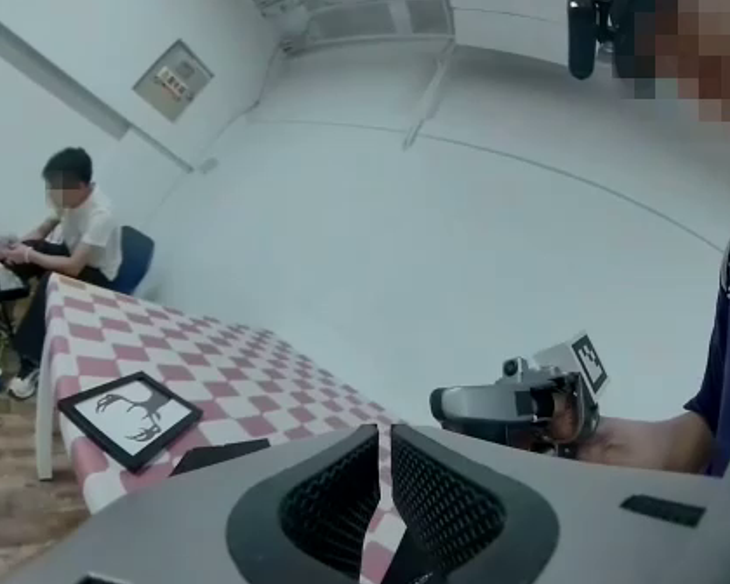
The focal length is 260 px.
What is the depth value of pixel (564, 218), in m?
0.993 meters

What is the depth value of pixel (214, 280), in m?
1.596 meters

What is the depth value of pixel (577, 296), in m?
0.902 meters

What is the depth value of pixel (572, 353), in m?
0.192 meters

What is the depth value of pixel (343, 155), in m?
1.503 meters

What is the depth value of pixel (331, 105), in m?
1.696 meters

